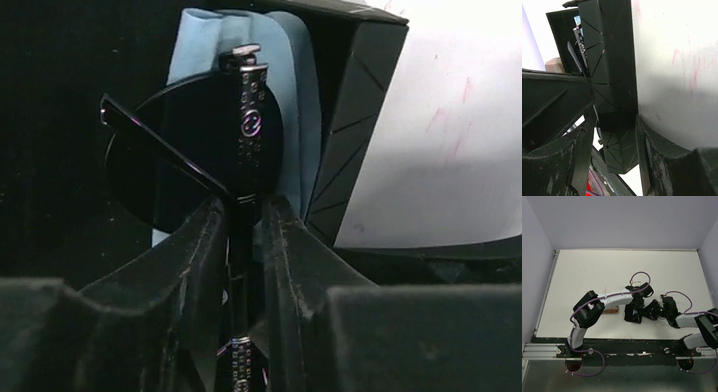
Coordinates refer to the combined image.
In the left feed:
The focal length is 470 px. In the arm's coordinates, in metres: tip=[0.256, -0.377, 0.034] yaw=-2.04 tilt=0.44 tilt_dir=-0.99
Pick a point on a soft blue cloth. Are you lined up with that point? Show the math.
Soft blue cloth: pixel (295, 94)
Spot straight below the gripper: (248, 204)
Error right in the picture ≈ 0.013 m
Error up in the picture ≈ 0.038 m
Picture right, in the arm's axes = (cos(yaw), sin(yaw)) = (cos(-2.04), sin(-2.04)) = (-0.452, -0.892)
Picture up, in the arm's axes = (-sin(yaw), cos(yaw)) = (0.892, -0.452)
Move = error right × picture right + error up × picture up = 0.013 × (-0.452, -0.892) + 0.038 × (0.892, -0.452) = (0.028, -0.029) m
Goal = tip + move = (0.256, -0.377) + (0.028, -0.029) = (0.284, -0.406) m
Length of the move = √(0.028² + (-0.029)²) = 0.040 m
Lined up (within 0.02 m)? 0.040 ≥ 0.02, so no
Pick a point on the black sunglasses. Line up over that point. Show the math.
Black sunglasses: pixel (201, 140)
Spot straight below the gripper: (248, 204)
Error right in the picture ≈ -0.014 m
Error up in the picture ≈ 0.027 m
Picture right, in the arm's axes = (cos(yaw), sin(yaw)) = (cos(-2.04), sin(-2.04)) = (-0.452, -0.892)
Picture up, in the arm's axes = (-sin(yaw), cos(yaw)) = (0.892, -0.452)
Move = error right × picture right + error up × picture up = -0.014 × (-0.452, -0.892) + 0.027 × (0.892, -0.452) = (0.030, 0.000) m
Goal = tip + move = (0.256, -0.377) + (0.030, 0.000) = (0.286, -0.377) m
Length of the move = √(0.030² + 0.000²) = 0.030 m
Lined up to begin with (within 0.02 m)? 0.030 ≥ 0.02, so no
